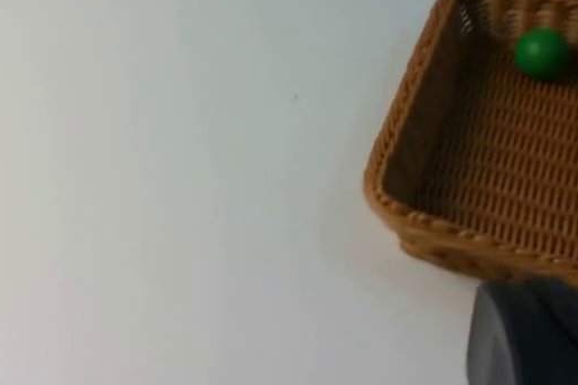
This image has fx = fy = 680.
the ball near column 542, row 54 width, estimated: 4.8 centimeters
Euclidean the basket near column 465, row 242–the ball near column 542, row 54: 22.5 centimeters
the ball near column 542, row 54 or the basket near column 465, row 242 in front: The basket
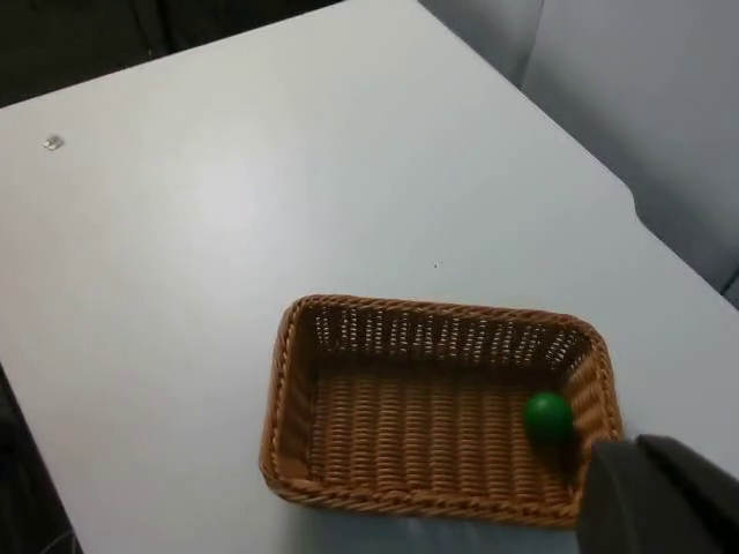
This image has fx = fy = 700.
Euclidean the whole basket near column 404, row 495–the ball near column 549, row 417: 15.7 centimeters
